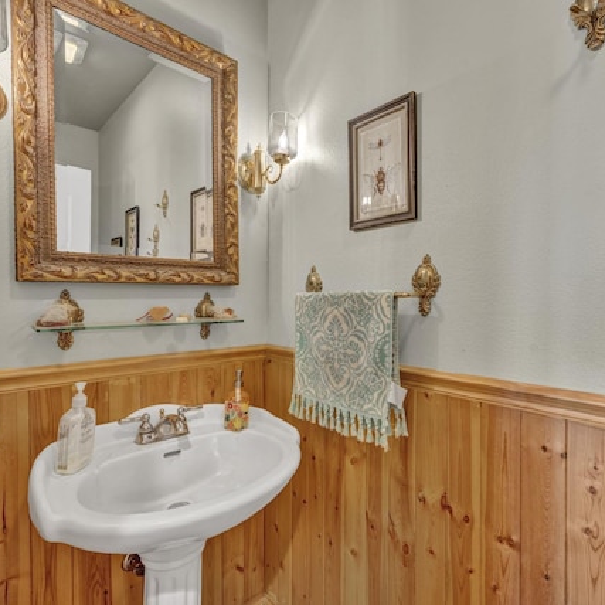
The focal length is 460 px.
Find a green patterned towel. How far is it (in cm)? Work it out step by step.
Location: (349, 364)
Endpoints: (335, 293), (364, 441)
Size in the image = sqrt((364 - 335)^2 + (441 - 293)^2) = 151 px
Physical size ≈ 34.4 cm
Depth = focal length * physical size / size in the image = 460 * 34.4 / 151 = 104.8 cm
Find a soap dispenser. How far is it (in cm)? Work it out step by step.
Location: (75, 434)
Endpoints: (70, 473), (84, 383)
Size in the image = sqrt((84 - 70)^2 + (473 - 383)^2) = 91 px
Physical size ≈ 19.0 cm
Depth = focal length * physical size / size in the image = 460 * 19.0 / 91 = 96.0 cm
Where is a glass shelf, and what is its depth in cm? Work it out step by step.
Location: (116, 326)
Endpoints: (34, 329), (241, 320)
Size in the image = sqrt((241 - 34)^2 + (329 - 320)^2) = 207 px
Physical size ≈ 46.9 cm
Depth = focal length * physical size / size in the image = 460 * 46.9 / 207 = 104.2 cm
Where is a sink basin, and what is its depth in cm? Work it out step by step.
Location: (165, 483)
Endpoints: (31, 515), (298, 452)
Size in the image = sqrt((298 - 31)^2 + (515 - 452)^2) = 274 px
Physical size ≈ 60.6 cm
Depth = focal length * physical size / size in the image = 460 * 60.6 / 274 = 101.7 cm
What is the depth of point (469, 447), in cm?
92.8
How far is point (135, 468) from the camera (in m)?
1.034
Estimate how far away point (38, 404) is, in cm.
99.6
